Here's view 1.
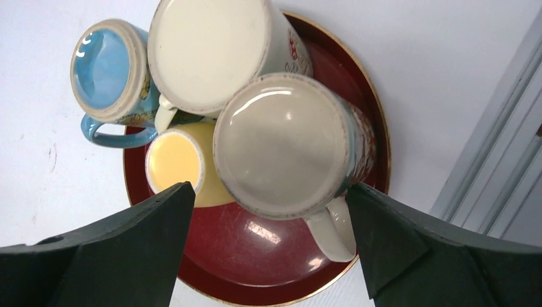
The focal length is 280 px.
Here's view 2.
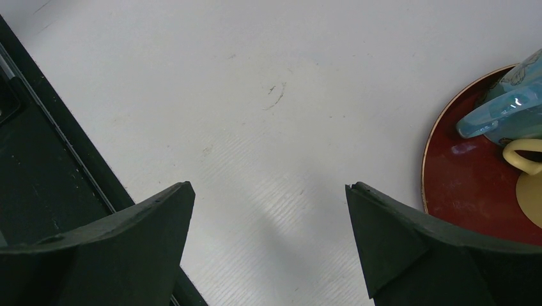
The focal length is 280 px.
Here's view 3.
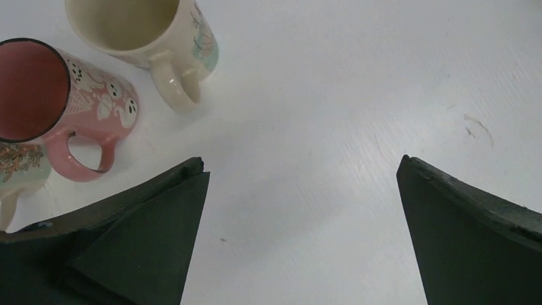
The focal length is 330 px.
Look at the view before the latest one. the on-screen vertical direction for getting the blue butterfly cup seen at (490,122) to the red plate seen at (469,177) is down
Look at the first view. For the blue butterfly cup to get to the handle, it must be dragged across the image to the right.
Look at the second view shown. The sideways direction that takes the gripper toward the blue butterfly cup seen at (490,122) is right.
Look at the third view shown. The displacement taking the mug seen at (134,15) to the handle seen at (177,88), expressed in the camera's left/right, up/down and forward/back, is 6.3cm to the right, 7.7cm down and 5.2cm back.
